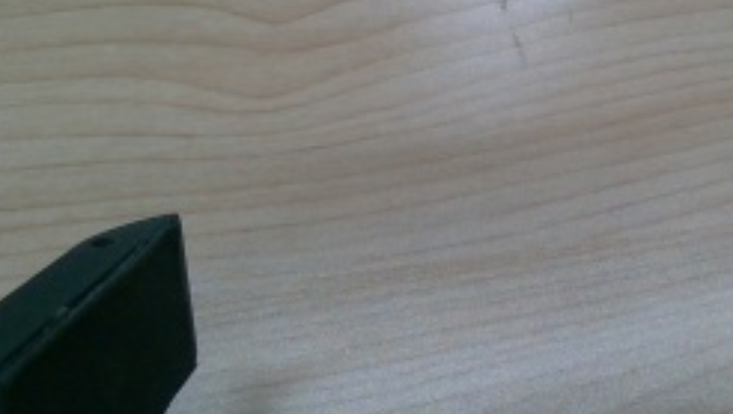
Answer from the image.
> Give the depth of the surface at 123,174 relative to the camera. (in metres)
0.141
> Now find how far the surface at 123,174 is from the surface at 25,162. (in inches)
0.8
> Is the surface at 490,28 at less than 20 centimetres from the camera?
Yep
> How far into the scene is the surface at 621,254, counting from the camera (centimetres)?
12.1
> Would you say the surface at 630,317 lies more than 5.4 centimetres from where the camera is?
Yep
